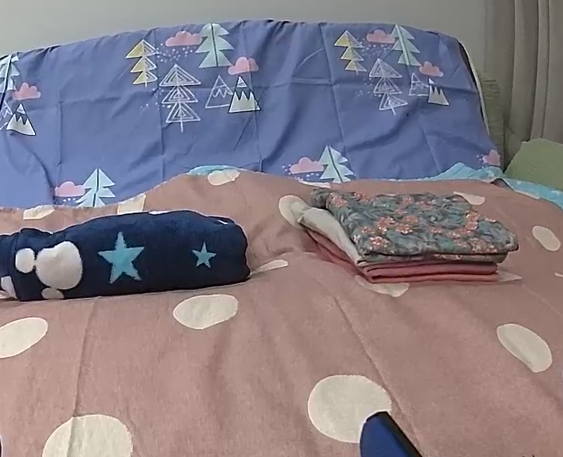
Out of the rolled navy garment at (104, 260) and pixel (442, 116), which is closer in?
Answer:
the rolled navy garment at (104, 260)
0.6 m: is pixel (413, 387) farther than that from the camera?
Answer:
no
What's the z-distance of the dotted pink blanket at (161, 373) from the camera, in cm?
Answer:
34.5 cm
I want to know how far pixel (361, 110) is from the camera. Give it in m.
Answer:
1.201 m
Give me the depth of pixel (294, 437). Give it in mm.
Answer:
292 mm
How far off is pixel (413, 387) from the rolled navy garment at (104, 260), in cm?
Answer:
36.5 cm
